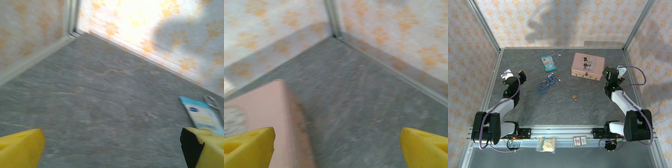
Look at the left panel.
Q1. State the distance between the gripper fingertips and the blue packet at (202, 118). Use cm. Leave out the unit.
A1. 32.2

